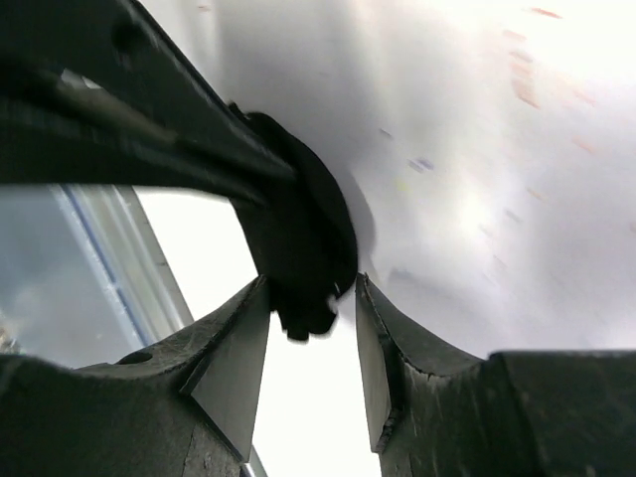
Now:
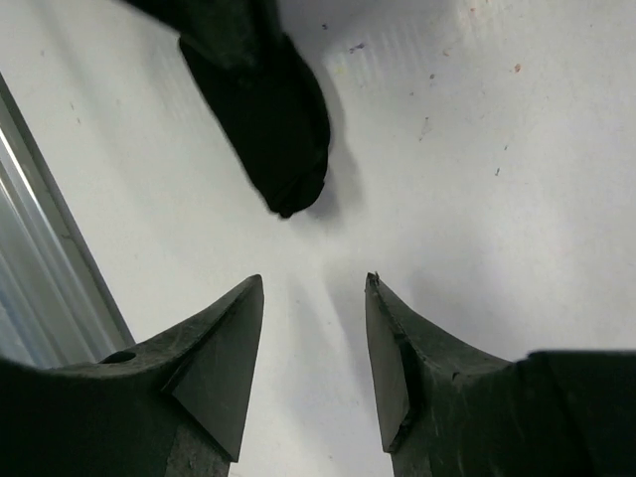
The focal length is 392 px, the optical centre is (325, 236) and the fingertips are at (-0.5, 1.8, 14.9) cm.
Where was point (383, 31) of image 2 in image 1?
[455, 150]
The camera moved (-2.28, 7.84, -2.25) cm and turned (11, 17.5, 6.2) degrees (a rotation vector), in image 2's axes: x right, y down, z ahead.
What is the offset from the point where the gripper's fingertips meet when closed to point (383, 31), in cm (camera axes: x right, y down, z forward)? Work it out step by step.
In image 1: (455, 150)
Lens distortion: small
Corrected for the turn = (455, 150) rotated by (-11, -17.5, -6.2) degrees = (324, 223)
Parallax in y = 223 - 31 = 192 px
Pixels from centre = 223 - 236 = -13 px
Depth = (focal length * move down - pixels from centre * move ahead) / parallax = (392 * 7.84 - (-13) * (-2.25)) / 192 = (3073.28 - 29.25) / 192 = 3044.03 / 192 = 15.9 cm
Right of the camera = (x - centre x) * depth / focal length = (383 - 325) * 15.9 / 392 = 2.4 cm
Down from the camera = (y - centre y) * depth / focal length = (31 - 236) * 15.9 / 392 = -8.3 cm
From the fingertips = (right, down, depth) - fingertips = (2.4, -8.3, 15.9) - (-0.5, 1.8, 14.9) = (2.9, -10.1, 1.0) cm
Is that point where the fingertips would close? no
